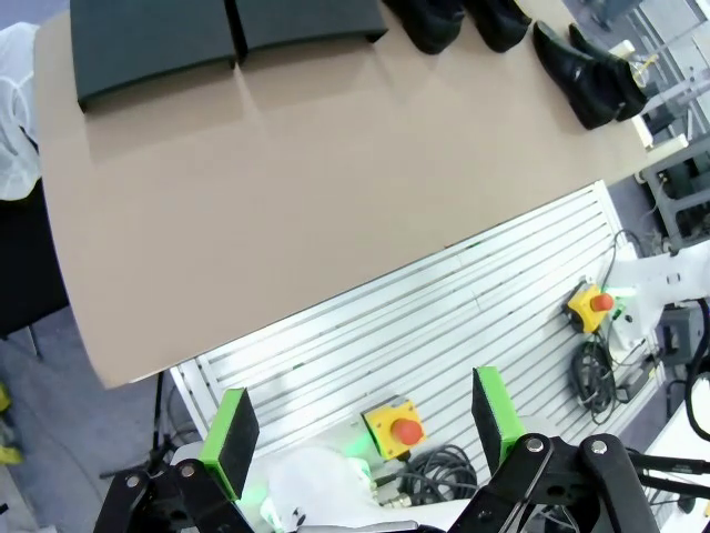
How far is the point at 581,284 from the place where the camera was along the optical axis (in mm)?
804

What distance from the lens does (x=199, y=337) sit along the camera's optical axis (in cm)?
44.9

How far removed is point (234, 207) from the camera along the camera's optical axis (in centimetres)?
48.4

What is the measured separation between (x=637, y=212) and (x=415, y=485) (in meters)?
2.303

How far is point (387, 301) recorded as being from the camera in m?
0.673

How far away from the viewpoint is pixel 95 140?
0.437 meters

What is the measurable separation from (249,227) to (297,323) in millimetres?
198

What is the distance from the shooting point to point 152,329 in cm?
43.3

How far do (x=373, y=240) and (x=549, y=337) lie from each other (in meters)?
0.479

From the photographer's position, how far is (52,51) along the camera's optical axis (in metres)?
0.423

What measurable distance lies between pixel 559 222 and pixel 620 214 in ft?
5.325

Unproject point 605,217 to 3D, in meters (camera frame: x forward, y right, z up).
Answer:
(0.880, 0.632, 0.142)

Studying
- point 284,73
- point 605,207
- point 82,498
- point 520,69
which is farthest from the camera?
point 82,498

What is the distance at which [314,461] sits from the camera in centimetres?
54.0

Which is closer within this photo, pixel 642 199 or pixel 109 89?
pixel 109 89

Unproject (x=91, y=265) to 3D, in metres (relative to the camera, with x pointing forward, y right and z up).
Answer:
(0.418, -0.323, 0.009)

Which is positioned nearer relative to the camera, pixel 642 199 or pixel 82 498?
pixel 82 498
